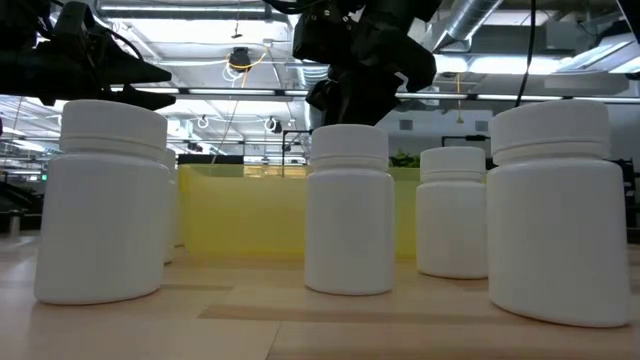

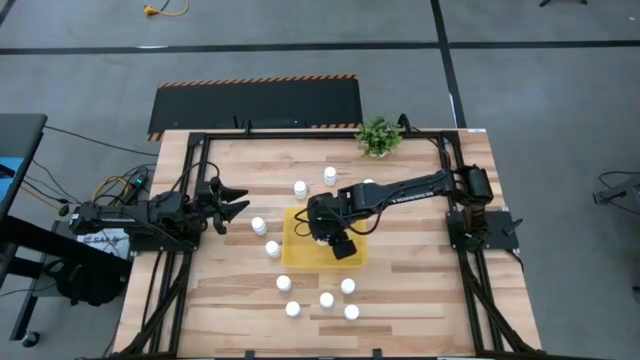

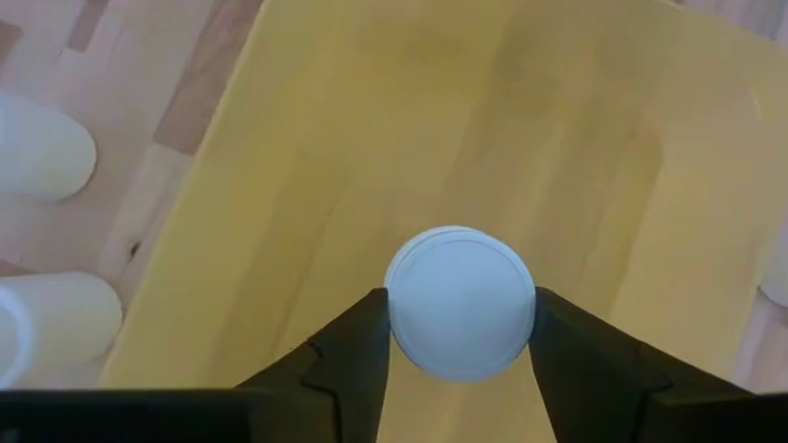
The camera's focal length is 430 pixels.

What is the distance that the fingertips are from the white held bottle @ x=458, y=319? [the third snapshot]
0.009m
